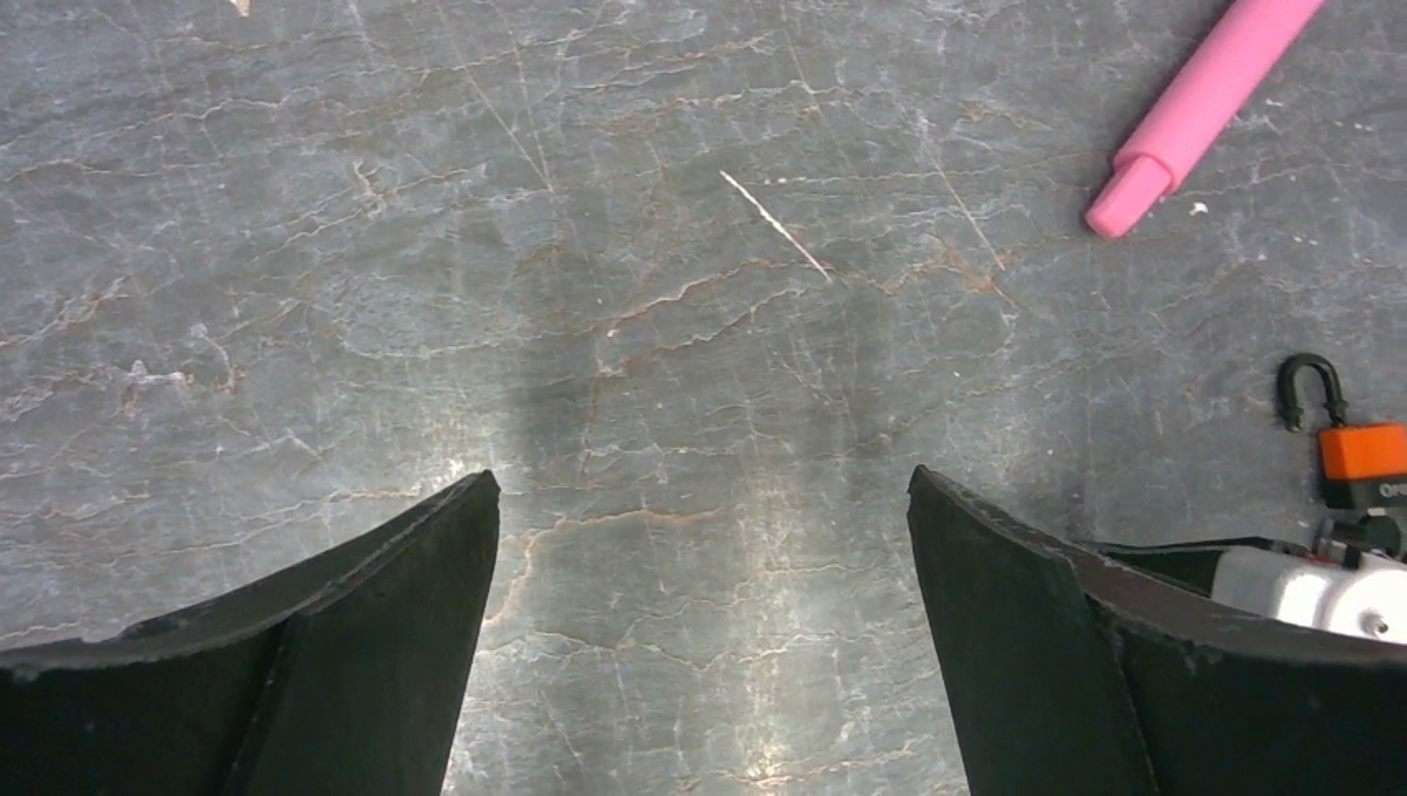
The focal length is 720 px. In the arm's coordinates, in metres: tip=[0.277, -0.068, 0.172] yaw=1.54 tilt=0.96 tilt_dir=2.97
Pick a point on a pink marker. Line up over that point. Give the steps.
Pink marker: pixel (1170, 140)
Where the gripper would land: (632, 466)
Error right in the image ≈ 0.246 m
Error up in the image ≈ 0.152 m
Image right, in the arm's axes = (cos(yaw), sin(yaw)) = (cos(1.54), sin(1.54)) = (0.031, 1.000)
Image up, in the arm's axes = (-sin(yaw), cos(yaw)) = (-1.000, 0.031)
Move = error right × image right + error up × image up = 0.246 × (0.031, 1.000) + 0.152 × (-1.000, 0.031) = (-0.144, 0.251) m
Goal = tip + move = (0.277, -0.068) + (-0.144, 0.251) = (0.133, 0.183) m
Distance to move = √((-0.144)² + 0.251²) = 0.289 m
Lined up already (within 0.02 m)? 0.289 ≥ 0.02, so no
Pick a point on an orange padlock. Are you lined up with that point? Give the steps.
Orange padlock: pixel (1361, 448)
Where the gripper would land: (632, 466)
Error right in the image ≈ 0.376 m
Error up in the image ≈ 0.007 m
Image right, in the arm's axes = (cos(yaw), sin(yaw)) = (cos(1.54), sin(1.54)) = (0.031, 1.000)
Image up, in the arm's axes = (-sin(yaw), cos(yaw)) = (-1.000, 0.031)
Move = error right × image right + error up × image up = 0.376 × (0.031, 1.000) + 0.007 × (-1.000, 0.031) = (0.005, 0.376) m
Goal = tip + move = (0.277, -0.068) + (0.005, 0.376) = (0.282, 0.308) m
Distance to move = √(0.005² + 0.376²) = 0.376 m
Lined up (within 0.02 m)? 0.376 ≥ 0.02, so no
